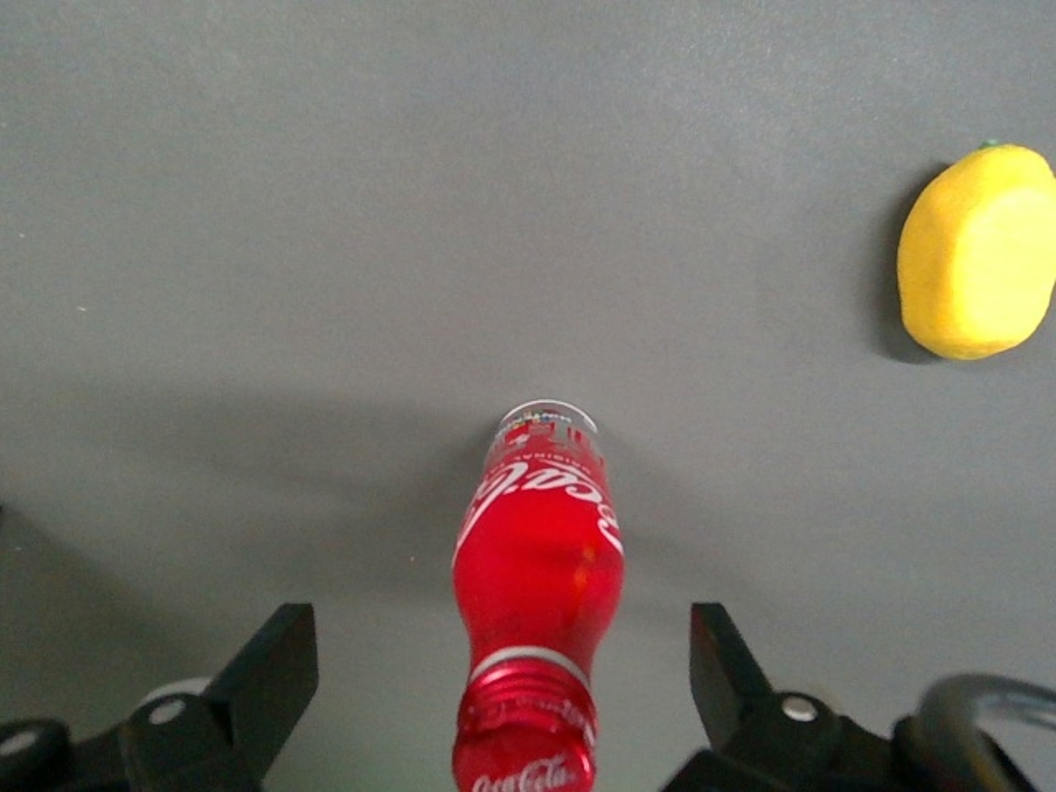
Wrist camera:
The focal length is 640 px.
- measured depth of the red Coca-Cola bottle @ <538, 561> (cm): 16.3
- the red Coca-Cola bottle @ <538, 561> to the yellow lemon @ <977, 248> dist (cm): 20.8
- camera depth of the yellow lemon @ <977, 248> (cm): 23.9
